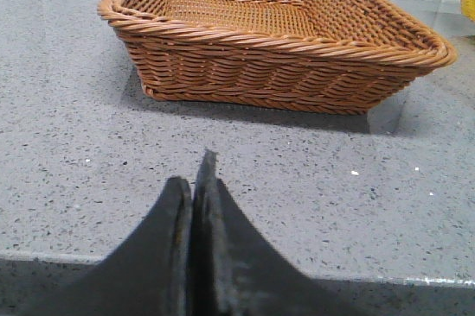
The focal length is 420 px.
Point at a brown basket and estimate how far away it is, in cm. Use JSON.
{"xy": [267, 53], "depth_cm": 26.4}
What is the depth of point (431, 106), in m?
0.36
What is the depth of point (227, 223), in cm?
8.1
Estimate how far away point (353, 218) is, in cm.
22.1
